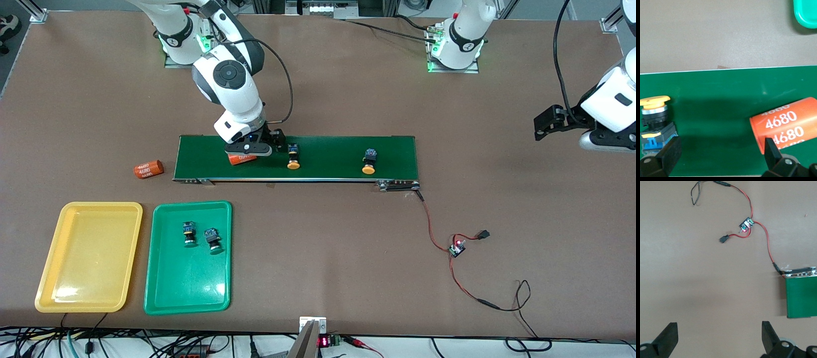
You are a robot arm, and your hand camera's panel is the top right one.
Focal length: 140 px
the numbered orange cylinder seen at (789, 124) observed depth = 16.0 centimetres.
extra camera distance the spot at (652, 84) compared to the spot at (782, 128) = 3.9 centimetres.
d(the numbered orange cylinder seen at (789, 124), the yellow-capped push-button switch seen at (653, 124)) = 16.2 centimetres.
